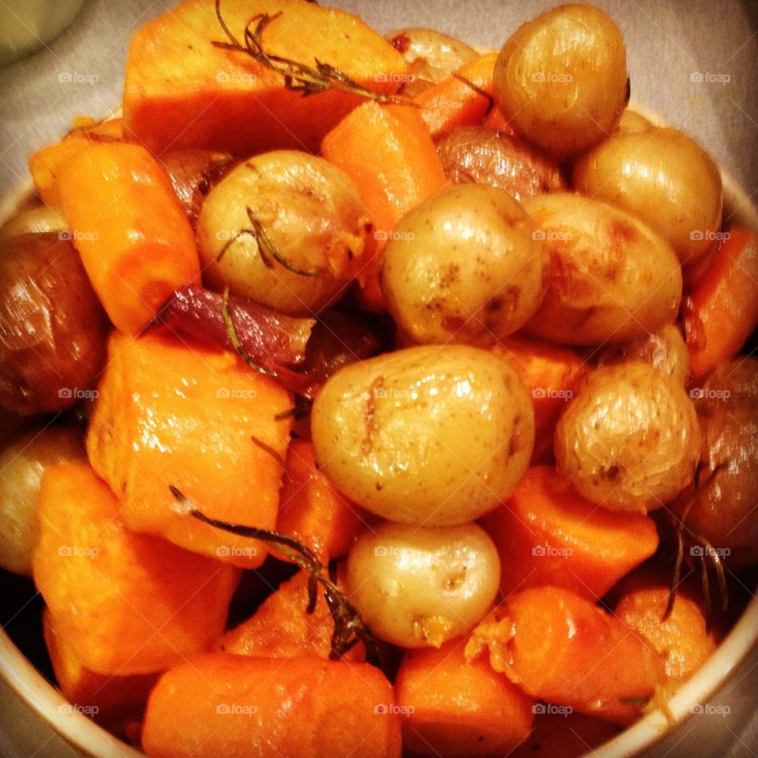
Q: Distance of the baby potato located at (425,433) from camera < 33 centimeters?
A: Yes
